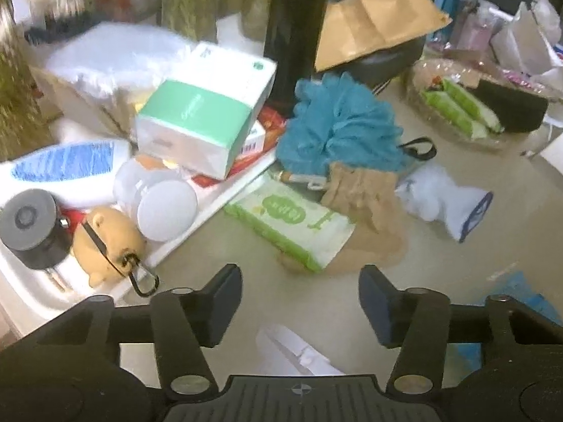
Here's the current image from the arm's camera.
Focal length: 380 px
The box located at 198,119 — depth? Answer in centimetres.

about 30.0cm

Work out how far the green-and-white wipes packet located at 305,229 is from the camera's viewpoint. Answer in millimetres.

about 308mm

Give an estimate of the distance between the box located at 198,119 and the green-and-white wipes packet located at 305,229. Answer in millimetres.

about 126mm

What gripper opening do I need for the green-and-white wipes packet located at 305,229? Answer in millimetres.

about 50mm

